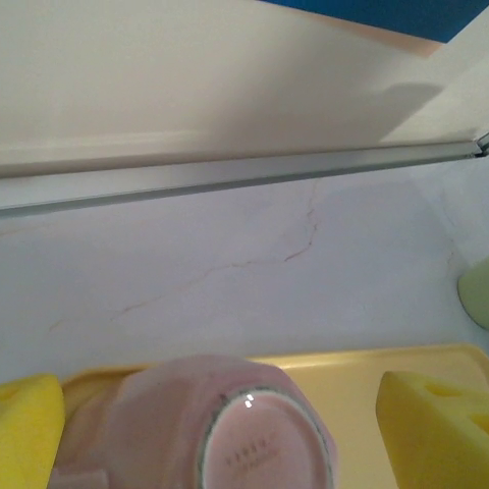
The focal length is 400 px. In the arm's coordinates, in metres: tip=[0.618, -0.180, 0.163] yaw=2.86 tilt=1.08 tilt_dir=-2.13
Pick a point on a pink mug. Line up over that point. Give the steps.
Pink mug: at (194, 429)
Where the gripper would land: (172, 413)
Gap right in the image ≈ 0.004 m
Gap up in the image ≈ -0.004 m
Image right, in the arm's axes = (cos(yaw), sin(yaw)) = (cos(2.86), sin(2.86)) = (-0.961, 0.278)
Image up, in the arm's axes = (-sin(yaw), cos(yaw)) = (-0.278, -0.961)
Move = gap right * image right + gap up * image up = 0.004 * (-0.961, 0.278) + (-0.004) * (-0.278, -0.961) = (-0.003, 0.005) m
New position = tip + move = (0.618, -0.180) + (-0.003, 0.005) = (0.615, -0.175) m
Length of the move = sqrt((-0.003)^2 + 0.005^2) = 0.006 m
Lined up already (within 0.02 m)? 0.006 < 0.02, so yes
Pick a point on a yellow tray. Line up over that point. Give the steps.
Yellow tray: at (345, 380)
Where the gripper would land: (172, 413)
Gap right in the image ≈ 0.169 m
Gap up in the image ≈ 0.050 m
Image right, in the arm's axes = (cos(yaw), sin(yaw)) = (cos(2.86), sin(2.86)) = (-0.961, 0.278)
Image up, in the arm's axes = (-sin(yaw), cos(yaw)) = (-0.278, -0.961)
Move = gap right * image right + gap up * image up = 0.169 * (-0.961, 0.278) + 0.050 * (-0.278, -0.961) = (-0.176, -0.001) m
New position = tip + move = (0.618, -0.180) + (-0.176, -0.001) = (0.442, -0.181) m
Length of the move = sqrt((-0.176)^2 + (-0.001)^2) = 0.176 m
Lined up already (within 0.02 m)? 0.176 >= 0.02, so no
